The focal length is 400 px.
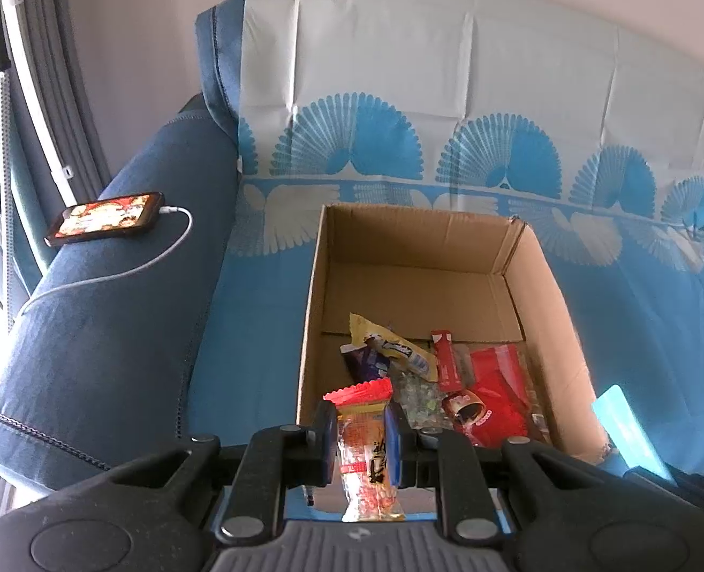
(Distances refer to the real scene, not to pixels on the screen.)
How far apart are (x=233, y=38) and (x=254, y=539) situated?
2.458ft

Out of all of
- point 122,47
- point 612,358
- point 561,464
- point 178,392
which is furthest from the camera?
point 122,47

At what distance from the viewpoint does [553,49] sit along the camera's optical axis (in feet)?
1.962

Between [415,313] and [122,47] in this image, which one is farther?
[122,47]

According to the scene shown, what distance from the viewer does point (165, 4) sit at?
25.88 inches

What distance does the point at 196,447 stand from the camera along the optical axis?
0.087 metres

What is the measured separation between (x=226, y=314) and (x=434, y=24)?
60.5 cm

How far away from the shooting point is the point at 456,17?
58.4cm

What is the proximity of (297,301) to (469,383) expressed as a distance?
0.266m

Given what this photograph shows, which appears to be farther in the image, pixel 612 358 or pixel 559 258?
pixel 559 258

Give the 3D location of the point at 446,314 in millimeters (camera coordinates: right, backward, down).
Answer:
(127, -526, 38)

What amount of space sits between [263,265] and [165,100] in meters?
0.582

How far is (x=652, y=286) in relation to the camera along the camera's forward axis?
617 millimetres

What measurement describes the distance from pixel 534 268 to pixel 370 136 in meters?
0.377

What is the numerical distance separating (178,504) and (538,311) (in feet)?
1.602

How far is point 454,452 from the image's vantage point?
0.086 m

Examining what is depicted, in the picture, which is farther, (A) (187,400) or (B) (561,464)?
(A) (187,400)

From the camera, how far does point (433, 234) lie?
0.541 metres

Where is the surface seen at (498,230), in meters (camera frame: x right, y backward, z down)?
(0.202, -0.526, -0.079)

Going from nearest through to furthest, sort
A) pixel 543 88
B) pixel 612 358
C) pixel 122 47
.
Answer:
pixel 612 358
pixel 543 88
pixel 122 47

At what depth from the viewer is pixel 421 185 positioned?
71.9cm

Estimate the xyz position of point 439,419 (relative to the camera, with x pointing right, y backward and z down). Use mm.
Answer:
(94, -404, 142)

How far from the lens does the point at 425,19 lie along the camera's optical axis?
23.16 inches
